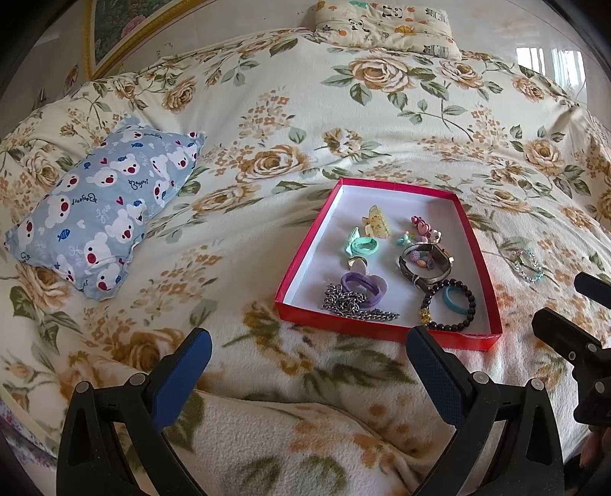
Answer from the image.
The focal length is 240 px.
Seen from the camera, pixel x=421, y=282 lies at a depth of 9.2 inches.
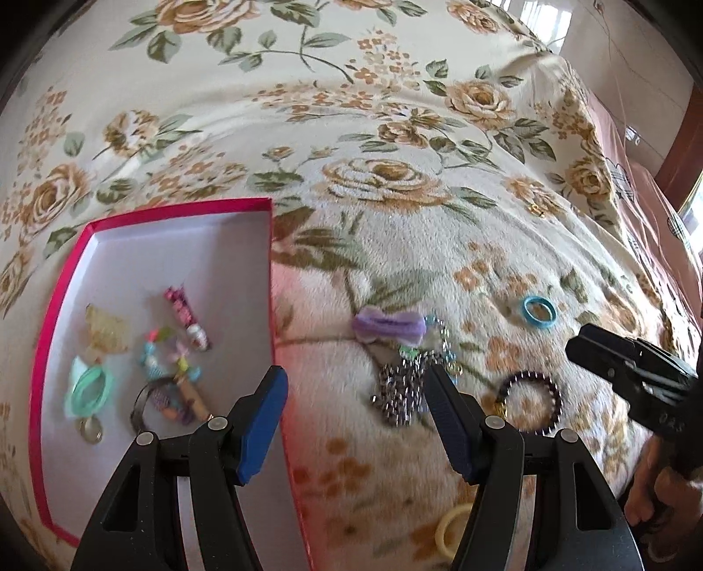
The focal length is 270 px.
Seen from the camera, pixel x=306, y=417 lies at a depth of 5.9 inches.
